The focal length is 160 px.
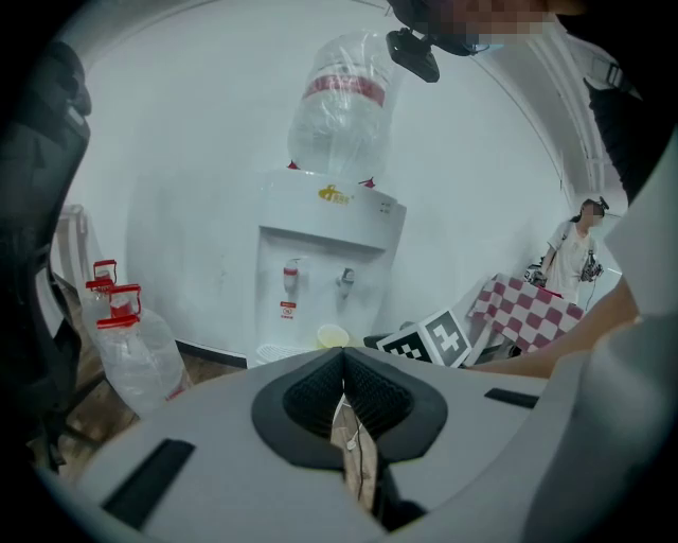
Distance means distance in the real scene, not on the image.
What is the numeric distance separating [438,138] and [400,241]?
0.495 meters

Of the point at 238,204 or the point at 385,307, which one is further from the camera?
the point at 385,307

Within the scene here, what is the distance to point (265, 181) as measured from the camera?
0.232 m

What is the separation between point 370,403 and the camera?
75 millimetres

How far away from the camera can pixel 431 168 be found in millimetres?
541

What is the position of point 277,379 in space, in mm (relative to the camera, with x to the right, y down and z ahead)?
(-31, 52, 66)

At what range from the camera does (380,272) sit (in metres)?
0.327

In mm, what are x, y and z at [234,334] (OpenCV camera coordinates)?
(-466, 280, 605)

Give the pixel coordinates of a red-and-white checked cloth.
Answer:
(524, 313)

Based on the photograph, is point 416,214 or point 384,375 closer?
point 384,375

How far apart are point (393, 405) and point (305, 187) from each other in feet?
0.943

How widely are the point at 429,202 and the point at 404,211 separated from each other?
0.419 metres

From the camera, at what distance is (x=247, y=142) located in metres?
0.408

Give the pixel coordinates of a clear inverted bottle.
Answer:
(339, 101)

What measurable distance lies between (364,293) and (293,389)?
29.7 cm

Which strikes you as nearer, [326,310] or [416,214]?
[326,310]

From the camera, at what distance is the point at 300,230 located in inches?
10.46

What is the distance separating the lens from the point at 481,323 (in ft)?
2.524

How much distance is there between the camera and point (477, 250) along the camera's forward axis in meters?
0.703
